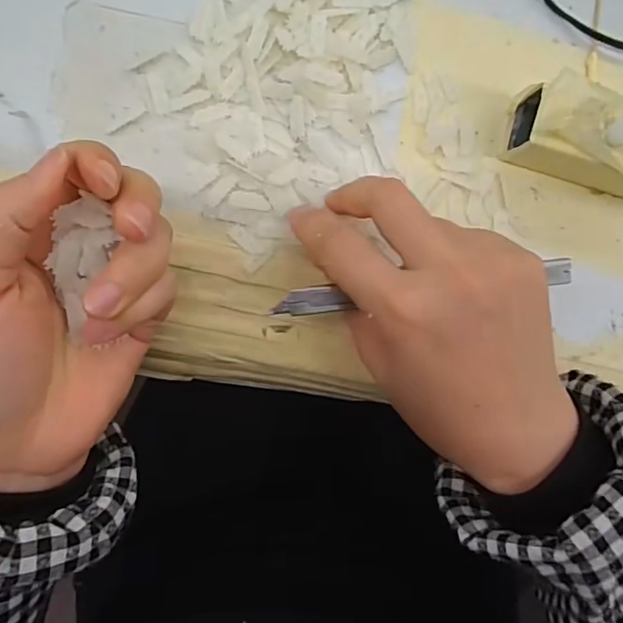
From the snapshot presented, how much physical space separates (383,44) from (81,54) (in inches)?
5.61

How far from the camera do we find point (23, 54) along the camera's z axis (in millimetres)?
241

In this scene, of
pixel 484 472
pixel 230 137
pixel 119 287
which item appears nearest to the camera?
pixel 119 287

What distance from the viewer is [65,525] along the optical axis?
0.679ft

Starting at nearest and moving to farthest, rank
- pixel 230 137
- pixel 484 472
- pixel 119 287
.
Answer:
pixel 119 287 → pixel 484 472 → pixel 230 137

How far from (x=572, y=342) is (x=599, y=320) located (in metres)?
0.02

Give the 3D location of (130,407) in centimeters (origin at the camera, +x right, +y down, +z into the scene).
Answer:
(-15.1, 7.9, 46.9)

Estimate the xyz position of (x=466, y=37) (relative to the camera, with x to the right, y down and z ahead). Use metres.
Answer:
(0.080, -0.141, 0.263)

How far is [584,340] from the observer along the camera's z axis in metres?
0.27

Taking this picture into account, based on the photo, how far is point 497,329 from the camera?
0.19 m

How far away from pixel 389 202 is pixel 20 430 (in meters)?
0.15

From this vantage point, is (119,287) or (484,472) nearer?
(119,287)

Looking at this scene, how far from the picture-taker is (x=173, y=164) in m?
0.25

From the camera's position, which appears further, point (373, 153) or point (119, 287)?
point (373, 153)

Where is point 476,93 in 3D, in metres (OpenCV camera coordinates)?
(0.085, -0.112, 0.263)

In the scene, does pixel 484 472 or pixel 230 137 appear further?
pixel 230 137

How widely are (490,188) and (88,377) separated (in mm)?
201

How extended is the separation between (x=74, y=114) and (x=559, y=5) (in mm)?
251

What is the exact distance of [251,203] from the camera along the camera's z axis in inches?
9.90

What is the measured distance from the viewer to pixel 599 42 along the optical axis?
0.27 metres

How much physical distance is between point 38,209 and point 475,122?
203mm

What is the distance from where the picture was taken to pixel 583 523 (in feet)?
0.64

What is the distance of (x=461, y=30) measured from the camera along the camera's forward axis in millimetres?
262
